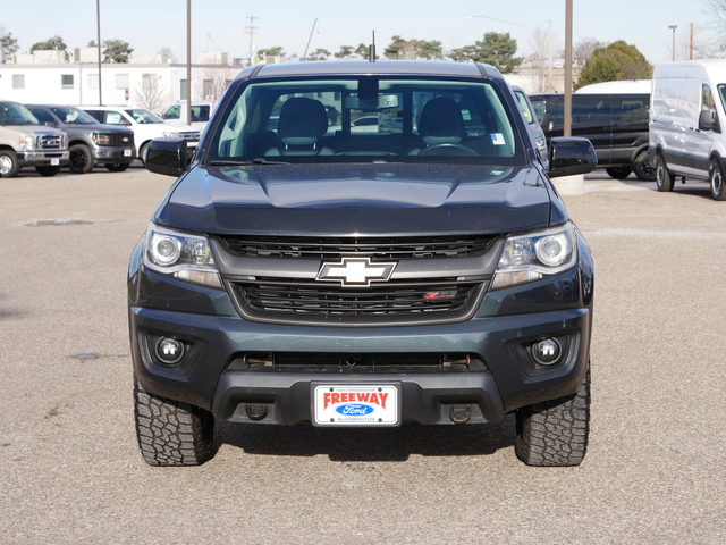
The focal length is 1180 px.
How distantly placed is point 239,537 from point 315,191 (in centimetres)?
143

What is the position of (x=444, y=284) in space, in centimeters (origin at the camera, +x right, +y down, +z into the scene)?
(30, 4, 441)

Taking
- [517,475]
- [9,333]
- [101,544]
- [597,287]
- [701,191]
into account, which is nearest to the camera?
[101,544]

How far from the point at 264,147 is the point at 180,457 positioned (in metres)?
1.62

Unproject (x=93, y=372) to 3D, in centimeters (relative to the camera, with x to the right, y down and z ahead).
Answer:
(-160, 60, 699)

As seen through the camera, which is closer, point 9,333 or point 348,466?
point 348,466

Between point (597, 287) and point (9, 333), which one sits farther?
point (597, 287)

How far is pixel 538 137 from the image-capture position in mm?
16859

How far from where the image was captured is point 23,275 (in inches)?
444

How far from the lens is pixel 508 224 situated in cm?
448

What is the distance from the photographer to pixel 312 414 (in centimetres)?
443

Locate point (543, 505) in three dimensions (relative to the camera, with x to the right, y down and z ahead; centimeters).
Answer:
(71, 92, 462)

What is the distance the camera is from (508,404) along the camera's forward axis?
178 inches

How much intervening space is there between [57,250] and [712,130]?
10.8 m

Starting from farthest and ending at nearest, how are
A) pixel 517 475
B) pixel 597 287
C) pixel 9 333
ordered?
1. pixel 597 287
2. pixel 9 333
3. pixel 517 475

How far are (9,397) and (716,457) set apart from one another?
3.67m

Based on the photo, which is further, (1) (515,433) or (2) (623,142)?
(2) (623,142)

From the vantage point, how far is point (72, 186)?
81.3ft

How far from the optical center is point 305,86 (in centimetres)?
616

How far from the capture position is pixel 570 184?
70.1 ft

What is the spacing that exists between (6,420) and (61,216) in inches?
481

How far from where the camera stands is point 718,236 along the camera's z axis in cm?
1445

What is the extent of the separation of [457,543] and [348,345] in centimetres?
81
